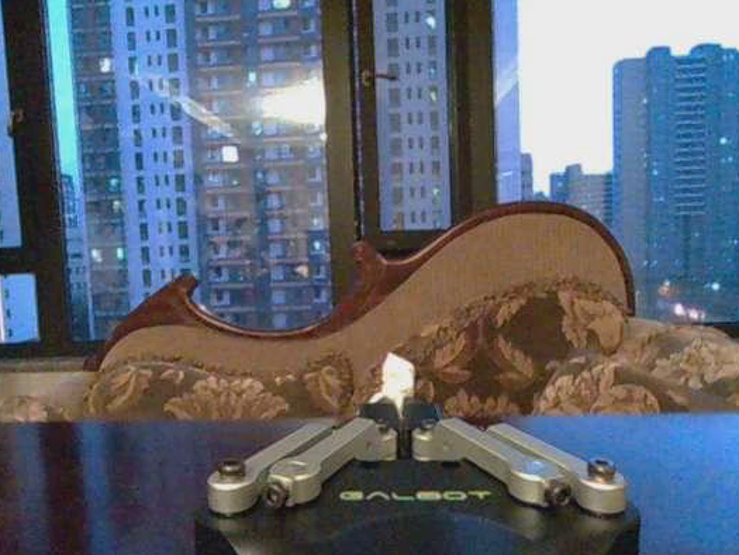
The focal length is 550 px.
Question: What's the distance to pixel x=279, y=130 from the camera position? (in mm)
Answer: 2409mm.

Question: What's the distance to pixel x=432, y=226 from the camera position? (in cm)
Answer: 235.4cm.

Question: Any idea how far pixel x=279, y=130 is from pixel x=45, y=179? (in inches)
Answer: 42.1in.

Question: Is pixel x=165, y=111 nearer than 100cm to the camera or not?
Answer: Nope.

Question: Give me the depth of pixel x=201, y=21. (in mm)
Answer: 2377mm.

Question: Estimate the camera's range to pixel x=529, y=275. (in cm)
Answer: 154.8cm.

